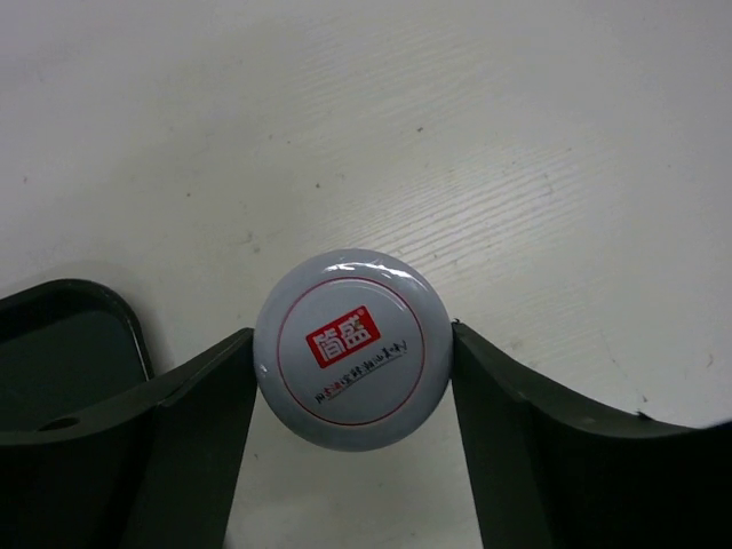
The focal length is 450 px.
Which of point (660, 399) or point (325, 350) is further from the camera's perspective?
point (660, 399)

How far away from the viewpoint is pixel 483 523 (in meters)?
0.11

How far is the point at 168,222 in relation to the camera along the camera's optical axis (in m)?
0.24

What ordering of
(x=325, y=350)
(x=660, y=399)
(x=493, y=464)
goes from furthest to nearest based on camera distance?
(x=660, y=399) > (x=325, y=350) > (x=493, y=464)

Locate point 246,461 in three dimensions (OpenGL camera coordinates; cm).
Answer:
(-6.2, -9.3, -22.7)

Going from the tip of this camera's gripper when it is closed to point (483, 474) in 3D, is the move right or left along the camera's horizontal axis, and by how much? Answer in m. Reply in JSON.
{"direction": "right", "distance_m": 0.032}

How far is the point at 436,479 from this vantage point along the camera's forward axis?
8.74 inches

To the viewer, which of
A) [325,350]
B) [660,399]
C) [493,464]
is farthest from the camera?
[660,399]

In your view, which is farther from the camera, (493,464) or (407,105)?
(407,105)

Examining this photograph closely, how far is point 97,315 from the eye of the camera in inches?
9.25

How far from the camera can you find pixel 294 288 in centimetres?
13.5

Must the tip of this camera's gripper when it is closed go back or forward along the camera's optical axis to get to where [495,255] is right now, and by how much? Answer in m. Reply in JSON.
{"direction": "forward", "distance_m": 0.080}

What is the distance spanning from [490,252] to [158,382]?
0.17m

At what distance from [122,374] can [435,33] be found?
0.24 meters

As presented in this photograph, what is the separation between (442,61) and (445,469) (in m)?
0.21

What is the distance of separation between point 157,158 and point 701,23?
0.974 feet

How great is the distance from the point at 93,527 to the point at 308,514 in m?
0.18

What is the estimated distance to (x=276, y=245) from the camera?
0.23 meters

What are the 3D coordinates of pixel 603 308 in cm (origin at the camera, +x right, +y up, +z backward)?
(11.8, -1.5, -22.4)

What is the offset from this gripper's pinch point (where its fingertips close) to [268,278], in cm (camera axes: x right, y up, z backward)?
(-4.7, 1.9, -8.5)

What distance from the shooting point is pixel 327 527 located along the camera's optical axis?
0.22m

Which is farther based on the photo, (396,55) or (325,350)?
(396,55)

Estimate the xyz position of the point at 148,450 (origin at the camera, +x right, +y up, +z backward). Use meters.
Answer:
(-0.038, -0.030, -0.077)

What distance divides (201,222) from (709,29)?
28.5 cm

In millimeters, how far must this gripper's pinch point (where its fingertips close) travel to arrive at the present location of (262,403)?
105

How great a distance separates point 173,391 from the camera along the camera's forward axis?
0.301 feet

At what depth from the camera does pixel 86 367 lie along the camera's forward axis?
0.23m
